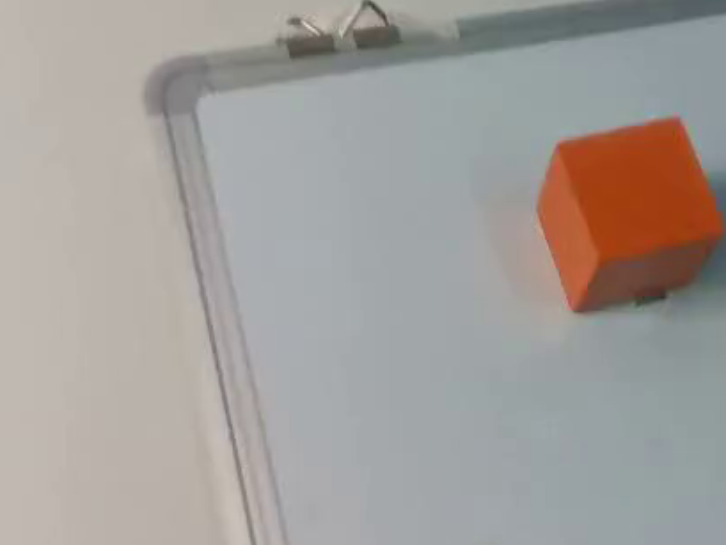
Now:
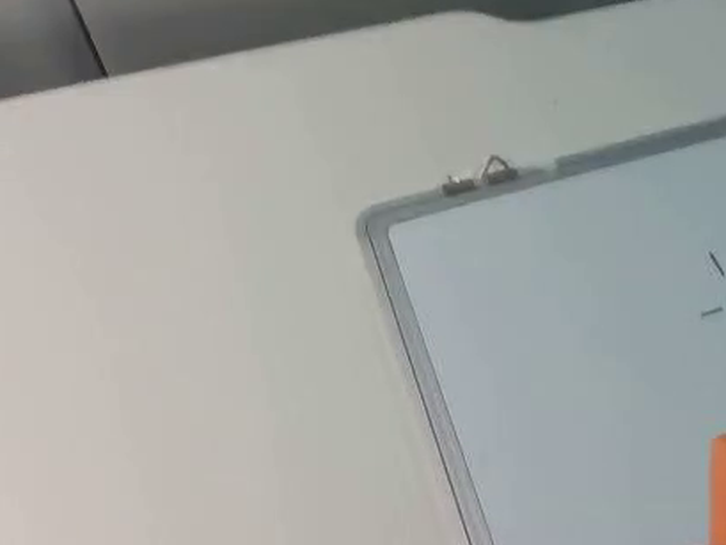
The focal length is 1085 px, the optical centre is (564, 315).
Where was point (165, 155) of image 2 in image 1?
out of view
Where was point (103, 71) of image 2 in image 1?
out of view
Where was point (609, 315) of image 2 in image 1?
[510, 287]
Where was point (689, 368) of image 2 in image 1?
[612, 384]
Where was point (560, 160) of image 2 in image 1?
[463, 24]
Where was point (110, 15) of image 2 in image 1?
out of view
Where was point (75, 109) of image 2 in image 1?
out of view
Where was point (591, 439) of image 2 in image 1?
[467, 485]
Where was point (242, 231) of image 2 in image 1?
out of view
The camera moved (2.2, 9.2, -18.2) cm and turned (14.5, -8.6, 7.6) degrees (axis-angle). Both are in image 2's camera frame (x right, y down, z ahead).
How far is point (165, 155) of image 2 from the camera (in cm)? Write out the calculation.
In image 1: out of view, so can't triangulate
Depth by eye ≈ 66.9 cm
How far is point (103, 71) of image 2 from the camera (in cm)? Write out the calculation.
In image 1: out of view, so can't triangulate
Depth by eye ≈ 77.3 cm
